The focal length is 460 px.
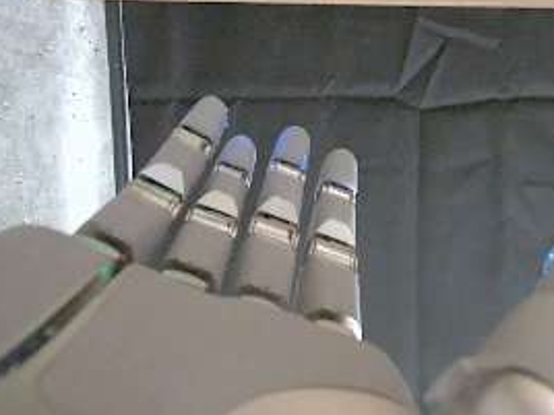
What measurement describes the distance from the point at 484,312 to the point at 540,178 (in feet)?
0.51

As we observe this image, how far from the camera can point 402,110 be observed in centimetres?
52.2

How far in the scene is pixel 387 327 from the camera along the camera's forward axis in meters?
0.56

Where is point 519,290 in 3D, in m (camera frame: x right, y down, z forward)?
(0.280, 0.087, 0.519)

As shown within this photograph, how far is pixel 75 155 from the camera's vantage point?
2.069 ft

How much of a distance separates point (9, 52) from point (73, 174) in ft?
0.56

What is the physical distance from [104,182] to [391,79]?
17.62 inches

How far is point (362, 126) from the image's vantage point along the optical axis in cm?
53.5

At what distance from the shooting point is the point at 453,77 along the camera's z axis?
0.51 metres

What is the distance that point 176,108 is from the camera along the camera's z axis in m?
0.59

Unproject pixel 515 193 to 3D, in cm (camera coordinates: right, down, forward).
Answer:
(27.0, -1.6, 50.6)

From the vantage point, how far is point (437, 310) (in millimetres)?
542

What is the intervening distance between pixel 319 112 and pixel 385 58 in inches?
3.74

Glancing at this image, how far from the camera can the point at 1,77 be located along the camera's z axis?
49.4 cm

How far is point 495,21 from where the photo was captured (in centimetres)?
49.0

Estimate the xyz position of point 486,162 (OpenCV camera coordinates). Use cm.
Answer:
(23.8, -4.8, 50.8)
